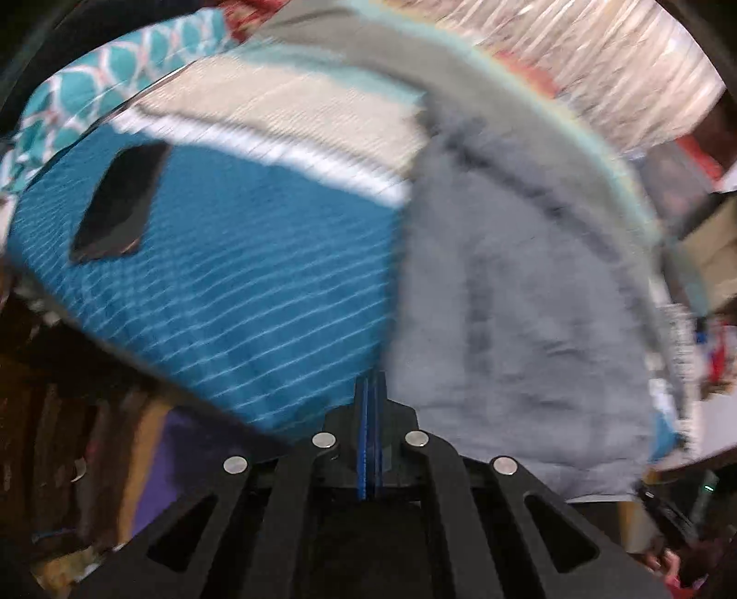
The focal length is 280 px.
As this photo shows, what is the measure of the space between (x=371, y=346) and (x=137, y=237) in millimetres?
204

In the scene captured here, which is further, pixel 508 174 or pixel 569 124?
pixel 569 124

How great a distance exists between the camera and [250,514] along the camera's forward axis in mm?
56

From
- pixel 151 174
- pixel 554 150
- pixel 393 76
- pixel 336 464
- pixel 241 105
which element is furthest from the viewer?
pixel 554 150

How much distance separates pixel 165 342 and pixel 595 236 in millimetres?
631

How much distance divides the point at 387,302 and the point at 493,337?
0.302ft

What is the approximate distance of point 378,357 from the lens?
7.27 inches

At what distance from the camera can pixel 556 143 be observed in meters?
0.51

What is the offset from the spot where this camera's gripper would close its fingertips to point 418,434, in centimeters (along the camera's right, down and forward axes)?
(1.6, 0.3, -5.0)

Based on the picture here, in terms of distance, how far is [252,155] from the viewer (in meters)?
0.24

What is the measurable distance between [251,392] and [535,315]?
251 millimetres

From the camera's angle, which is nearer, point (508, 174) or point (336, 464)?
point (336, 464)

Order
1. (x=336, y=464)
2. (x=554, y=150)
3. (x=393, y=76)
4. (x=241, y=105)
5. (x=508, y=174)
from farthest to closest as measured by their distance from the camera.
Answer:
(x=554, y=150), (x=393, y=76), (x=508, y=174), (x=241, y=105), (x=336, y=464)

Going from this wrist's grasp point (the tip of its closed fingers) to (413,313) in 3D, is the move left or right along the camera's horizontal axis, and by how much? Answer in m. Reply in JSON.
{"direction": "right", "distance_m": 0.033}

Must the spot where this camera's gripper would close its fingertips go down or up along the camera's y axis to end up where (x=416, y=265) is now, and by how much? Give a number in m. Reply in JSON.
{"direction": "up", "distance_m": 0.071}

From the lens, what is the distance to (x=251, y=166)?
0.23 metres

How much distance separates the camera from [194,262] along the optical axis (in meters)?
0.17

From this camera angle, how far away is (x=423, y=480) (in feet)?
0.22

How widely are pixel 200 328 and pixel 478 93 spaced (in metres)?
0.71

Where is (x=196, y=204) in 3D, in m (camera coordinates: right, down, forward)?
(-0.147, -0.092, 0.197)

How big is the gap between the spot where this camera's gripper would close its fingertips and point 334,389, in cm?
4.3

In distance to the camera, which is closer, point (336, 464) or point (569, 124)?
point (336, 464)

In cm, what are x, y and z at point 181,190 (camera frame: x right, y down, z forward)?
(-16.9, -11.0, 19.8)

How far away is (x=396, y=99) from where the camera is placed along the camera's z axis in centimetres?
43.6

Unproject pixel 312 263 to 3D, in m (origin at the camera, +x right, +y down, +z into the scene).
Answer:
(-0.041, -0.035, 0.201)

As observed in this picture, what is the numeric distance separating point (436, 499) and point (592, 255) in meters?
0.51

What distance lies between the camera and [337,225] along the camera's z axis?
226 millimetres
